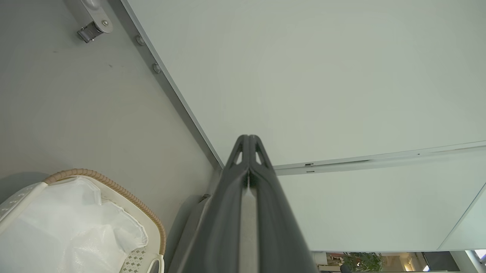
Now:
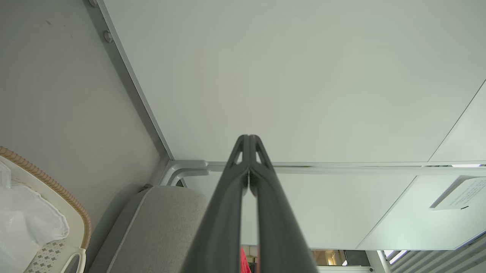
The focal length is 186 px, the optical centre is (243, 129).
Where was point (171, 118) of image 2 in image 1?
[218, 130]
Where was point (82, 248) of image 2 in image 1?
[160, 254]
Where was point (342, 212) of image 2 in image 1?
[415, 209]
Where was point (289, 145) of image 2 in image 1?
[341, 141]
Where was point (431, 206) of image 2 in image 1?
out of view
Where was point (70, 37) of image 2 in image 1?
[129, 74]
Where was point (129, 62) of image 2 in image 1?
[176, 86]
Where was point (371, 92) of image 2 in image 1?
[429, 67]
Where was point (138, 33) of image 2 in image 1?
[181, 59]
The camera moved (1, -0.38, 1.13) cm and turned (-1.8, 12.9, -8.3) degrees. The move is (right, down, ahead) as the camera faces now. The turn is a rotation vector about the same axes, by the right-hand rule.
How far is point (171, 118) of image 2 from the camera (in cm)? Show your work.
Same point in image 1: (218, 130)
Lens distortion: small
Corrected for the turn = (218, 130) rotated by (1.8, -12.9, 8.3) degrees = (174, 117)
Shift in x = 174 - 171 = 3 px, too small to triangulate
Depth ≈ 71.0 cm
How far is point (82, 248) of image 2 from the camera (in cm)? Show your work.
Same point in image 1: (160, 254)
Lens distortion: too large to triangulate
Depth ≈ 34.4 cm
